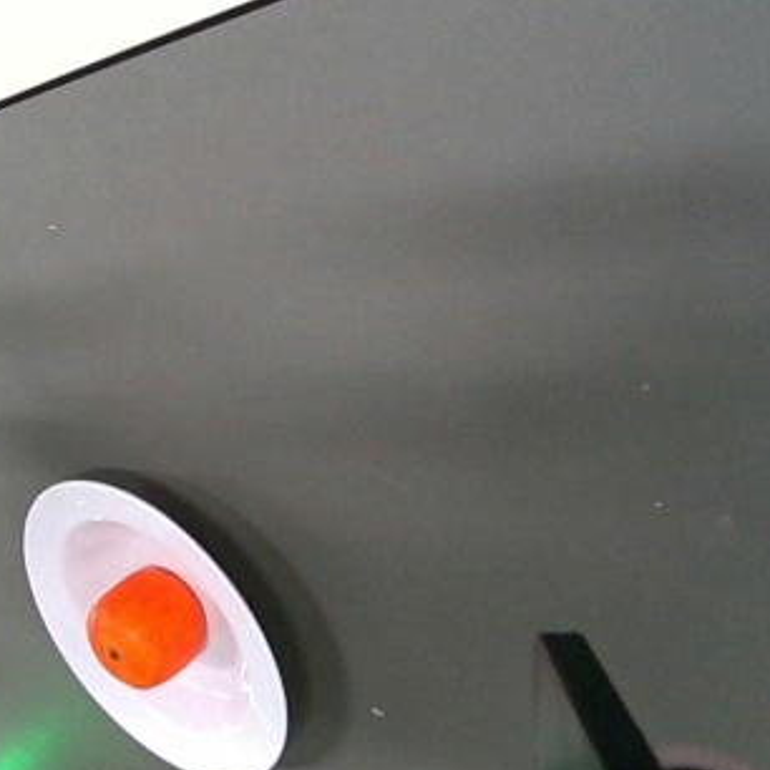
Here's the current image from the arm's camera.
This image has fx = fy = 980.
Tell me the width of the orange at column 144, row 627 in the real world. Report lengths in inches. Format: JSON
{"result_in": 2.7}
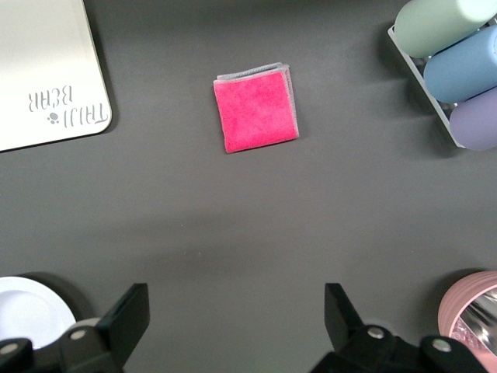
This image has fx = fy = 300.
Tell me the width of the pink cloth at column 256, row 105 in the real world. Report lengths in inches. Format: JSON
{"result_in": 4.6}
